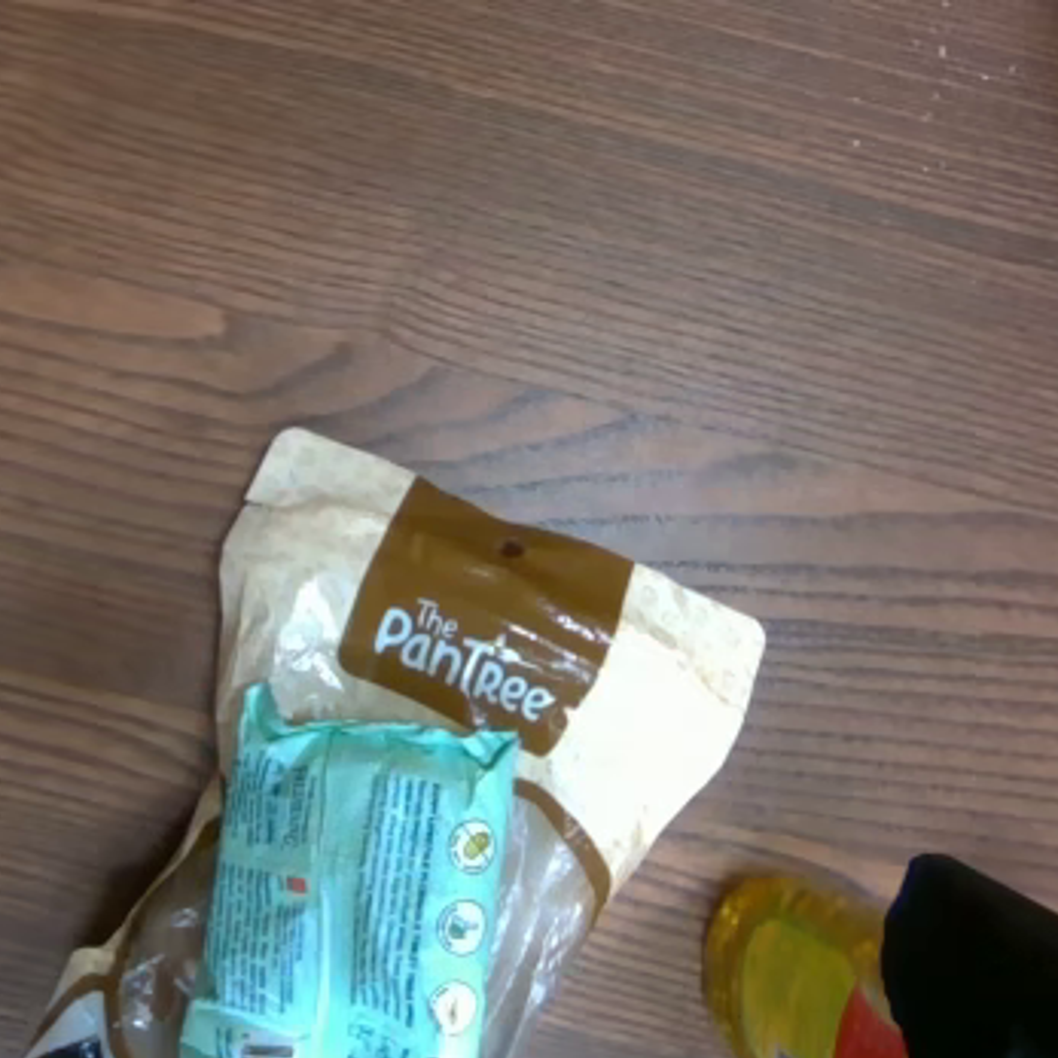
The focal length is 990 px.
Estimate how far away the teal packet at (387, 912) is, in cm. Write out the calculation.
Actual size: about 7.0 cm
Opposite edges: (216, 889), (494, 927)
Size in pixels = sqrt((494 - 216)^2 + (927 - 889)^2) = 281 px
Distance from the camera = focal length * actual size / size in pixels = 990 * 7.0 / 281 = 24.7 cm
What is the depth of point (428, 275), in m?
0.312
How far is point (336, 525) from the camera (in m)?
0.279
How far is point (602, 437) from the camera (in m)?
0.313
